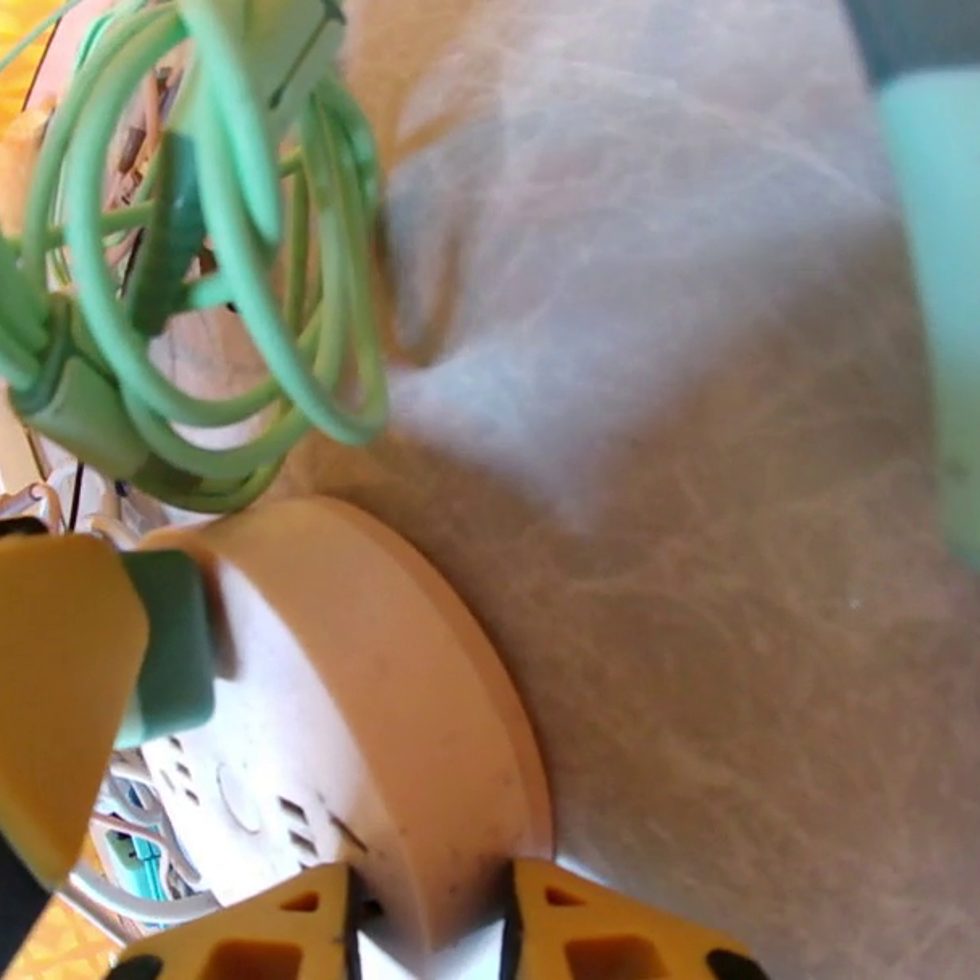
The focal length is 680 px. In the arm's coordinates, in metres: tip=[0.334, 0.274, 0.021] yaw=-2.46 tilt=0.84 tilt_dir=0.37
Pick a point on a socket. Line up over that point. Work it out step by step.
Socket: pixel (363, 693)
Going straight down, the gripper lands at: (445, 862)
Gap right in the picture ≈ -0.008 m
Gap up in the picture ≈ 0.028 m
Picture right, in the arm's axes = (cos(yaw), sin(yaw)) = (cos(-2.46), sin(-2.46)) = (-0.777, -0.630)
Picture up, in the arm's axes = (-sin(yaw), cos(yaw)) = (0.630, -0.777)
Move = gap right × picture right + gap up × picture up = -0.008 × (-0.777, -0.630) + 0.028 × (0.630, -0.777) = (0.024, -0.017) m
Goal = tip + move = (0.334, 0.274) + (0.024, -0.017) = (0.358, 0.257) m
Length of the move = √(0.024² + (-0.017)²) = 0.029 m
Lined up before the move (within 0.02 m)? 0.029 ≥ 0.02, so no
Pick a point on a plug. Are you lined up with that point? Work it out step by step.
Plug: pixel (168, 645)
Going straight down, the gripper lands at: (445, 862)
Gap right in the picture ≈ -0.034 m
Gap up in the picture ≈ 0.031 m
Picture right, in the arm's axes = (cos(yaw), sin(yaw)) = (cos(-2.46), sin(-2.46)) = (-0.777, -0.630)
Picture up, in the arm's axes = (-sin(yaw), cos(yaw)) = (0.630, -0.777)
Move = gap right × picture right + gap up × picture up = -0.034 × (-0.777, -0.630) + 0.031 × (0.630, -0.777) = (0.046, -0.003) m
Goal = tip + move = (0.334, 0.274) + (0.046, -0.003) = (0.380, 0.271) m
Length of the move = √(0.046² + (-0.003)²) = 0.046 m
Lined up (within 0.02 m)? 0.046 ≥ 0.02, so no
